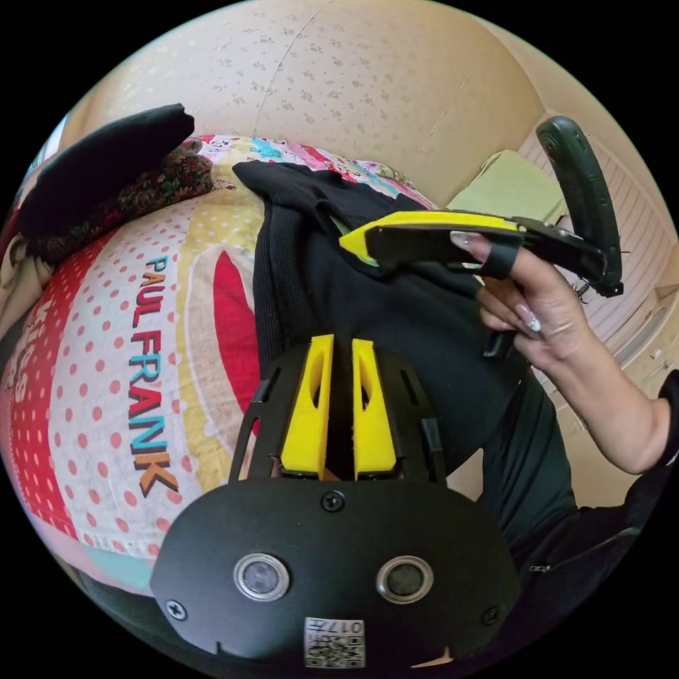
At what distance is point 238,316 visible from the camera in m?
0.134

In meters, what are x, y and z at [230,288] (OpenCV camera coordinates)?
(-0.091, -0.047, 0.144)

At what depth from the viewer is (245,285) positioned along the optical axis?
0.498ft

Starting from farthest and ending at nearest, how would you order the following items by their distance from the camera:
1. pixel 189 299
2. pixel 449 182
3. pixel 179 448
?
pixel 449 182 > pixel 189 299 > pixel 179 448

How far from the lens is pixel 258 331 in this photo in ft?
0.430

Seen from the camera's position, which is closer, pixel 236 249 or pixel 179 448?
pixel 179 448

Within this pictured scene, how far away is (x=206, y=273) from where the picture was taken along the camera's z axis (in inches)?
5.58

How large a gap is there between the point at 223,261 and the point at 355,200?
40.5 centimetres

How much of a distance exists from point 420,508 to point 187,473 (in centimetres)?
10.8

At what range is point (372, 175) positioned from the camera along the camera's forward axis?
40.39 inches

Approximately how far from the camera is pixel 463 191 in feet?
5.348

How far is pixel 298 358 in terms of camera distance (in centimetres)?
10.4

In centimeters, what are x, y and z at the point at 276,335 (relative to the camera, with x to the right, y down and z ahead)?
(-4.5, -0.8, 13.2)

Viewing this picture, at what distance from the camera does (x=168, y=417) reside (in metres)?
0.082

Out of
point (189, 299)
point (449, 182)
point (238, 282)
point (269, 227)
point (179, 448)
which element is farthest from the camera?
point (449, 182)

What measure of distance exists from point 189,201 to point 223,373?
0.289 m

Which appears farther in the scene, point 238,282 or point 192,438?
point 238,282

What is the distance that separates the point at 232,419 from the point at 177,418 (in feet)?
0.106

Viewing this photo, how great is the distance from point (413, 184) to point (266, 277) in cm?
185.6

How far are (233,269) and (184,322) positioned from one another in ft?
0.226

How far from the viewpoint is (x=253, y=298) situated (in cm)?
14.8

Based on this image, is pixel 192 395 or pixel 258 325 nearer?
pixel 192 395

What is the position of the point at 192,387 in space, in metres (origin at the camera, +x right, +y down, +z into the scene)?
(-0.088, 0.024, 0.096)
